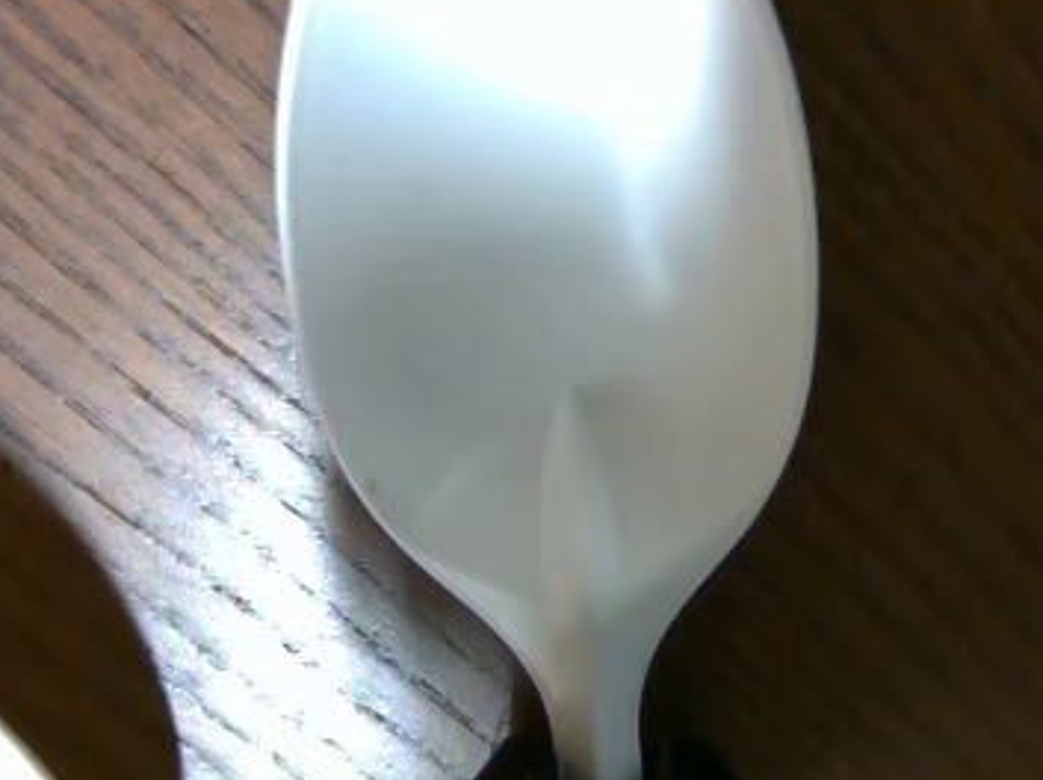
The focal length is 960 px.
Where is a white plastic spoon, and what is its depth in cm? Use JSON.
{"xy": [551, 231], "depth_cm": 7.5}
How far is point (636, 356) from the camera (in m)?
0.08
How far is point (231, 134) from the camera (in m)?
0.08
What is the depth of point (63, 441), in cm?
8.5
